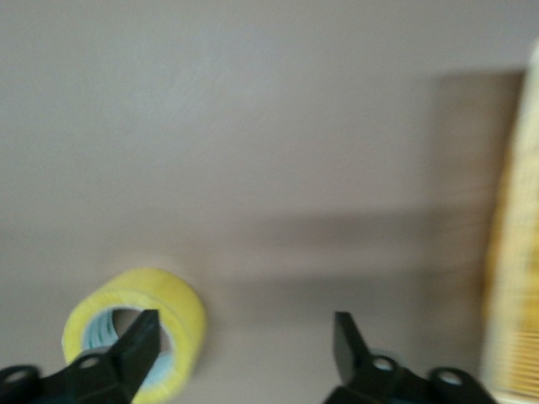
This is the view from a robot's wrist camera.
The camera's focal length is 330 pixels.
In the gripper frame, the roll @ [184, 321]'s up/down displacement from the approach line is 4.8 cm down.
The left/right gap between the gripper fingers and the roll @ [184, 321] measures 5.9 cm left.
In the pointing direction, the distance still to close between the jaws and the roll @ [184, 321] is 9.5 cm.
